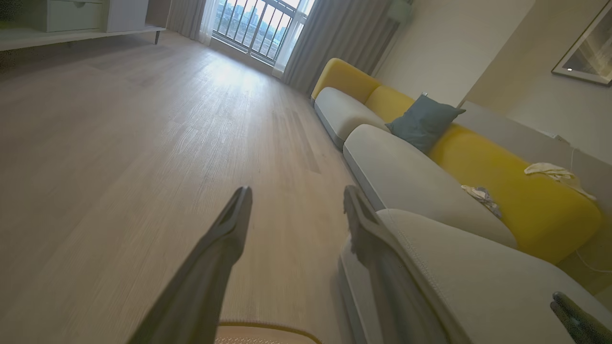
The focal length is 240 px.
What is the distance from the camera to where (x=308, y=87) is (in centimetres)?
351.4

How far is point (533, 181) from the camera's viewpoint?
1172 mm

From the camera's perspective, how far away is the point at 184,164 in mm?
959

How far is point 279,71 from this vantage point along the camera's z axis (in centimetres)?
338.9

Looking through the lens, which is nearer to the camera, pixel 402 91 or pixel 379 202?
pixel 379 202

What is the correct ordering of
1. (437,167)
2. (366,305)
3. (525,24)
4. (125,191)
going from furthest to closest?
1. (525,24)
2. (437,167)
3. (125,191)
4. (366,305)

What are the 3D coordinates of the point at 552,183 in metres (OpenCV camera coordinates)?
(1.244, 0.094, 1.119)

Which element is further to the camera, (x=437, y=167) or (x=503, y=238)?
(x=437, y=167)

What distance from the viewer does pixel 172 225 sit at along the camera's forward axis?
2.308 feet

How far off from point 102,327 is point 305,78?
342.3cm

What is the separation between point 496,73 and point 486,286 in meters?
2.25

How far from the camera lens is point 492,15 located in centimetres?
202.7

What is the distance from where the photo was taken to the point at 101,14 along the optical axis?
3.861ft

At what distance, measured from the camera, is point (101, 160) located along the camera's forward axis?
0.78 metres

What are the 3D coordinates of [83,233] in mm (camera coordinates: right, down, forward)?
(-553, 173, 568)

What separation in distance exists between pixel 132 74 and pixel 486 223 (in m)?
2.05

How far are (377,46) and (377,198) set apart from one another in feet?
9.46

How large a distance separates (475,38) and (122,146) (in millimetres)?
2839

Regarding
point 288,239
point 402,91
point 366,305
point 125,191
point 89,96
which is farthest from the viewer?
point 402,91

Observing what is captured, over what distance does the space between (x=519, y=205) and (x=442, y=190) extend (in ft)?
1.61

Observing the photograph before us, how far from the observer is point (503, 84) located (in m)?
2.05

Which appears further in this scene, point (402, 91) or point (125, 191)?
point (402, 91)

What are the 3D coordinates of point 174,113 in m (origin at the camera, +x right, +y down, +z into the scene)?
(-0.697, -0.277, 1.252)
